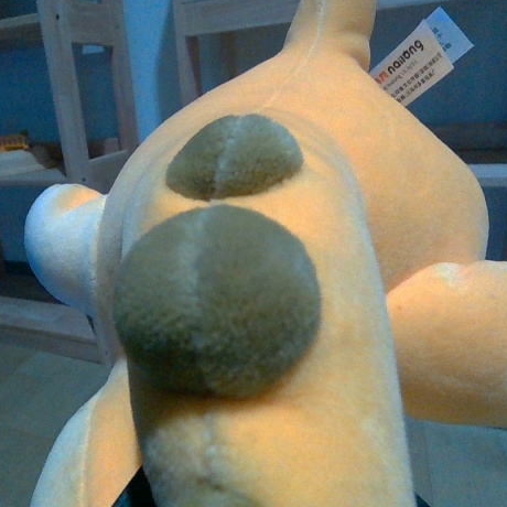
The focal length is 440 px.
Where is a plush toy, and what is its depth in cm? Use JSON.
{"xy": [292, 208], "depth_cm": 7.0}
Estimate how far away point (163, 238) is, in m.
0.06
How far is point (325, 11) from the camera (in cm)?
15.6
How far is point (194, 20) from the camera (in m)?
0.82
